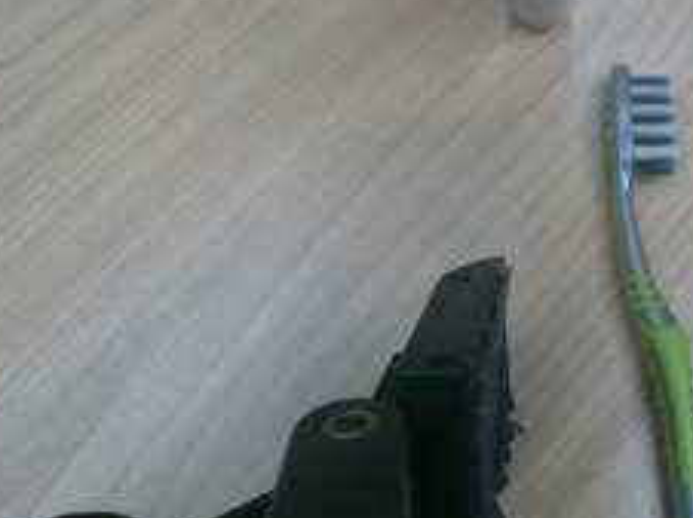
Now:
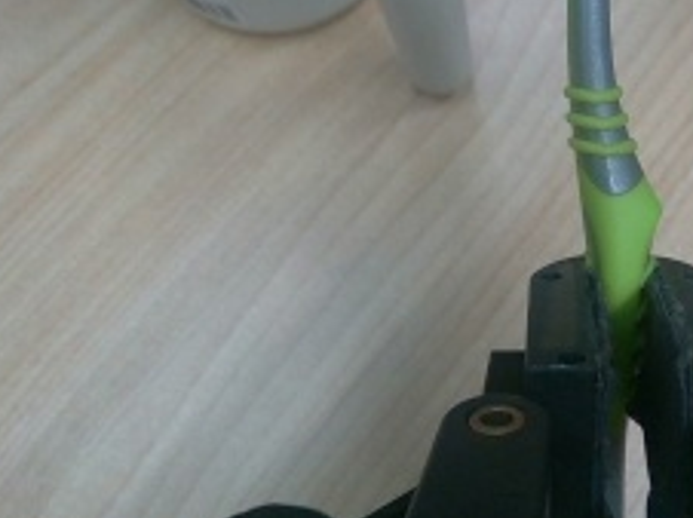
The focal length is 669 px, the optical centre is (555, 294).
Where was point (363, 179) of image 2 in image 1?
[454, 106]
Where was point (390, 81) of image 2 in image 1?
[487, 11]
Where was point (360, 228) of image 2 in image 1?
[448, 154]
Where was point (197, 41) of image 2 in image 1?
out of view
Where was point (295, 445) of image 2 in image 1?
[369, 371]
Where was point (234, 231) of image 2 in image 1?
[318, 148]
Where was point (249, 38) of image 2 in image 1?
out of view
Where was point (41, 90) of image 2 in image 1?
out of view
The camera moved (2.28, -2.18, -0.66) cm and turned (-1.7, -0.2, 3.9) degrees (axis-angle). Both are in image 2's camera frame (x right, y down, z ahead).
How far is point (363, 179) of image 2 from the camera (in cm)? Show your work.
Same point in image 1: (454, 106)
Lens distortion: small
Corrected for the turn = (454, 106) rotated by (1.7, 0.2, -3.9) degrees = (442, 92)
Parallax in y = 92 - 179 = -87 px
Pixels from centre = 92 - 294 = -202 px
Depth = (focal length * move down - pixels from centre * move ahead) / parallax = (669 * (-2.18) - (-202) * (-0.66)) / (-87) = (-1458.42 - 133.32) / (-87) = -1591.74 / (-87) = 18.3 cm
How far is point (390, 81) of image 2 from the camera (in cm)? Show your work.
Same point in image 1: (487, 11)
Lens distortion: small
Corrected for the turn = (487, 11) rotated by (1.7, 0.2, -3.9) degrees = (468, -7)
Parallax in y = -7 - 81 = -88 px
Pixels from centre = -7 - 294 = -301 px
Depth = (focal length * move down - pixels from centre * move ahead) / parallax = (669 * (-2.18) - (-301) * (-0.66)) / (-88) = (-1458.42 - 198.66) / (-88) = -1657.08 / (-88) = 18.8 cm
